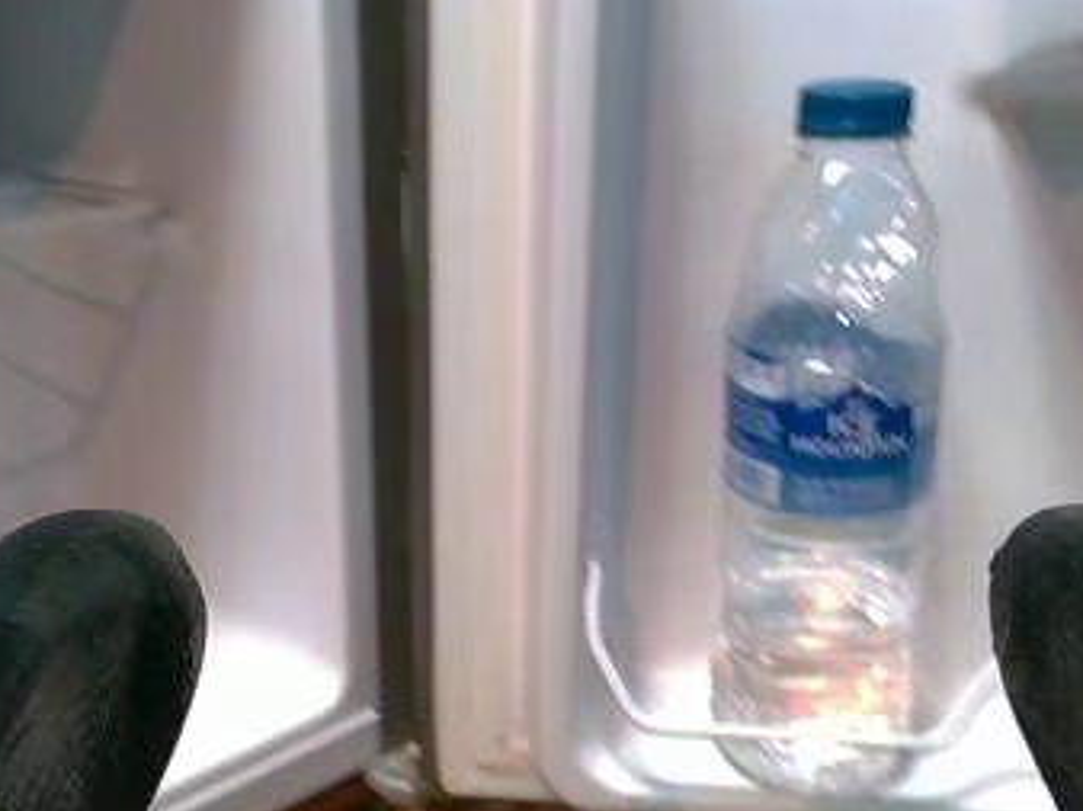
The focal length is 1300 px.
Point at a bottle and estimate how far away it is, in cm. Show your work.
Position in the image: (837, 338)
Opposite edges: (726, 429), (934, 441)
Size in the image = √((934 - 726)² + (441 - 429)²) = 208 px
True size ≈ 5.8 cm
Distance from the camera = focal length · true size / size in the image = 1300 · 5.8 / 208 = 36.2 cm
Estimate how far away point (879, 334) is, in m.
0.349
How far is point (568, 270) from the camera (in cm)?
38.5
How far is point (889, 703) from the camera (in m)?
0.401
